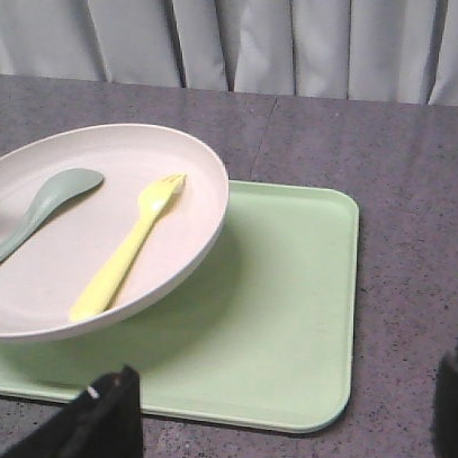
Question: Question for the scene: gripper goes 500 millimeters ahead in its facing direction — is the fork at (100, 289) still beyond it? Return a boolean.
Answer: false

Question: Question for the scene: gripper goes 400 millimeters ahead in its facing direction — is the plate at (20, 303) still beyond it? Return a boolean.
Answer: false

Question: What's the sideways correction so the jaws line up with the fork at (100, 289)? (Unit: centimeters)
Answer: Approximately 13.1 centimeters left.

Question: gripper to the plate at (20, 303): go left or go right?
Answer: For the plate at (20, 303), it's left.

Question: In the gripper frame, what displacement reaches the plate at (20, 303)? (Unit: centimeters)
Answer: Shift 18.9 centimeters left, 10.5 centimeters down and 27.3 centimeters forward.

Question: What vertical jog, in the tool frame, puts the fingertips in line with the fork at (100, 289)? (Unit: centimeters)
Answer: The up/down move of the end effector in its own frame that lines it up with the fork at (100, 289) is 9.6 centimeters down.

